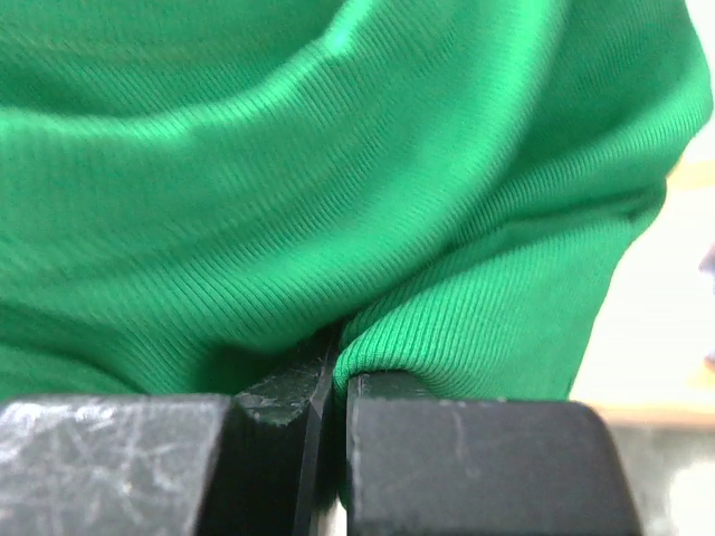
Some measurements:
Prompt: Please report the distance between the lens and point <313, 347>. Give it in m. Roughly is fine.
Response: 0.11 m

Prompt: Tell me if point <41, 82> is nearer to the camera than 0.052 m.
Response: No

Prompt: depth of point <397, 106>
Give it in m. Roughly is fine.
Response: 0.11 m

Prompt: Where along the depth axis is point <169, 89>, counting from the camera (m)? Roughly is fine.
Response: 0.11 m

